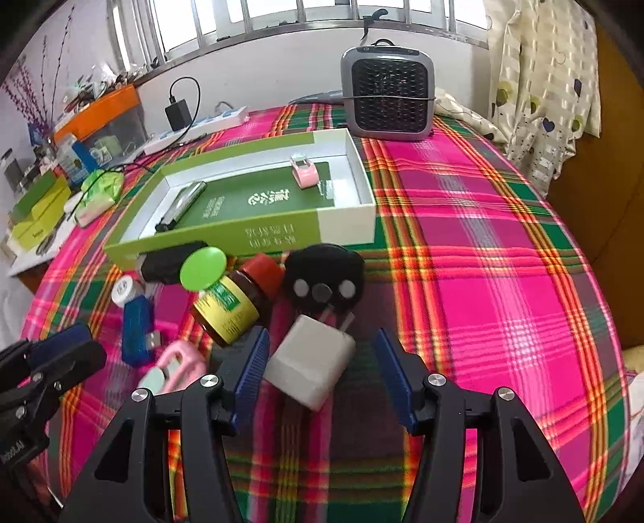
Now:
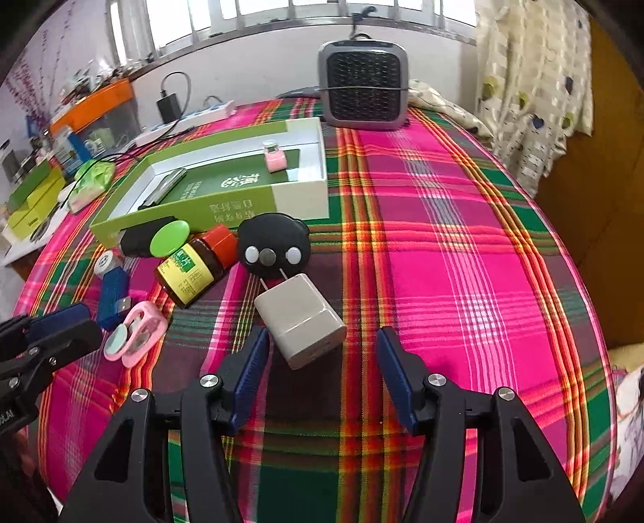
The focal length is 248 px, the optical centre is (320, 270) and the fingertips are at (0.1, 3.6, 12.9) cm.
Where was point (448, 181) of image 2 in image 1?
[481, 198]
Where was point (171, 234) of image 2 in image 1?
[205, 265]
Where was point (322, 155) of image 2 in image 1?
[361, 172]
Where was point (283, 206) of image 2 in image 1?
[328, 231]
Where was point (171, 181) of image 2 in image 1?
[190, 196]
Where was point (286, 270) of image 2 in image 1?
[339, 304]
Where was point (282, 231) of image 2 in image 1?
[335, 263]
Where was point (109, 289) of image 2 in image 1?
[133, 321]
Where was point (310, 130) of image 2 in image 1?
[337, 141]
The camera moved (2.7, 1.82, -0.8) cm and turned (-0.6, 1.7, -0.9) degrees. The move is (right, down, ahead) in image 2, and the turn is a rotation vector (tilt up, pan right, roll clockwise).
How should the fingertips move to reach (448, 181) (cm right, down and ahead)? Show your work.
Same point in image 1: (481, 198)
Lens distortion: too large to triangulate
Depth ≈ 21.3 cm
Right of the camera ≈ 12.8 cm
Down from the camera ≈ -8.9 cm
Offset = (right, down, depth) − fingertips = (12.8, -8.9, 21.3) − (0.1, 3.6, 12.9) = (12.7, -12.5, 8.4) cm
If I closed now, would that point be between the fingertips? no
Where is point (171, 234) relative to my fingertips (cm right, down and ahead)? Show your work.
Same point in image 1: (205, 265)
Lens distortion: too large to triangulate
Depth ≈ 14.8 cm
Right of the camera ≈ -10.3 cm
Down from the camera ≈ -2.5 cm
Offset = (right, down, depth) − fingertips = (-10.3, -2.5, 14.8) − (0.1, 3.6, 12.9) = (-10.4, -6.1, 1.9) cm
If I closed now, would that point be between the fingertips? no
